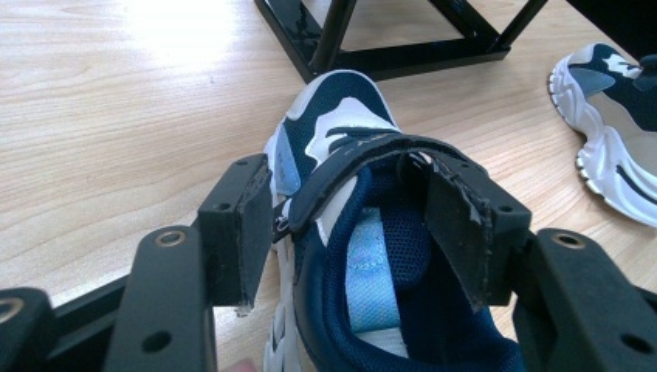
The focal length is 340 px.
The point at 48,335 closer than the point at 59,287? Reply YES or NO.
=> YES.
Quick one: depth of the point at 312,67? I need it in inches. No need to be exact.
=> 10
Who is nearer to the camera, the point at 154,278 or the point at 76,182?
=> point at 154,278
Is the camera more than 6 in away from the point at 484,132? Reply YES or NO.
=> YES.
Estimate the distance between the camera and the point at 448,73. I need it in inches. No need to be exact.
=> 13
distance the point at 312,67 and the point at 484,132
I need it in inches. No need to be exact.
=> 7
